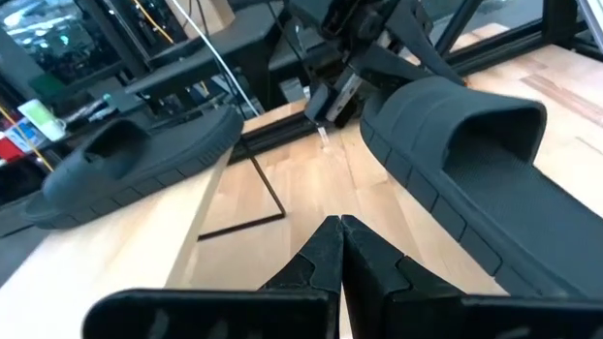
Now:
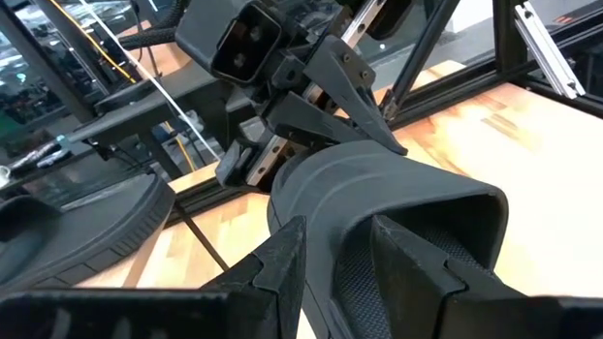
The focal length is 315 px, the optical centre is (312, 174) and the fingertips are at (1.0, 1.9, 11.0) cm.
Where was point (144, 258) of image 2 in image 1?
[219, 172]
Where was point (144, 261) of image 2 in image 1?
[219, 176]
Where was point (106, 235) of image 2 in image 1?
[195, 145]
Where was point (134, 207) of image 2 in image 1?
[216, 125]
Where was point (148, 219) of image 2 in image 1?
[226, 137]
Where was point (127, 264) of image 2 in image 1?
[208, 174]
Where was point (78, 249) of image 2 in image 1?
[173, 155]
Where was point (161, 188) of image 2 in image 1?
[235, 114]
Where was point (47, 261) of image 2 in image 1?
[148, 165]
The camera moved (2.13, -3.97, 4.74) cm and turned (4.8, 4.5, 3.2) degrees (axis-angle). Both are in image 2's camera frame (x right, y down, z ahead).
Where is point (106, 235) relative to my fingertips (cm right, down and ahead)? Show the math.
Same point in image 1: (195, 145)
Lens distortion: small
With the camera's turn undone = (195, 145) rotated by (-4.8, -4.5, -3.2) degrees = (166, 178)
Shift in x = 166 - 106 = 60 px
Pixels from centre = 166 - 312 = -146 px
Depth = (focal length * move right - pixels from centre * move ahead) / shift = (315 * 2.13 - (-146) * 4.74) / 60 = (670.95 - (-692.04)) / 60 = 1362.99 / 60 = 22.7 cm
Right of the camera ≈ -15.0 cm
Down from the camera ≈ 4.5 cm
From the fingertips = (right, down, depth) - fingertips = (-15.0, 4.5, 22.7) - (1.0, 1.9, 11.0) = (-16.0, 2.6, 11.7) cm
Is that point where the fingertips would close? no
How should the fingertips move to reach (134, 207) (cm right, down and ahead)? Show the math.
Same point in image 1: (216, 125)
Lens distortion: small
With the camera's turn undone = (216, 125) rotated by (-4.8, -4.5, -3.2) degrees = (187, 157)
Shift in x = 187 - 134 = 53 px
Pixels from centre = 187 - 312 = -125 px
Depth = (focal length * move right - pixels from centre * move ahead) / shift = (315 * 2.13 - (-125) * 4.74) / 53 = (670.95 - (-592.5)) / 53 = 1263.45 / 53 = 23.8 cm
Right of the camera ≈ -13.6 cm
Down from the camera ≈ 2.5 cm
From the fingertips = (right, down, depth) - fingertips = (-13.6, 2.5, 23.8) - (1.0, 1.9, 11.0) = (-14.6, 0.6, 12.8) cm
Is that point where the fingertips would close? no
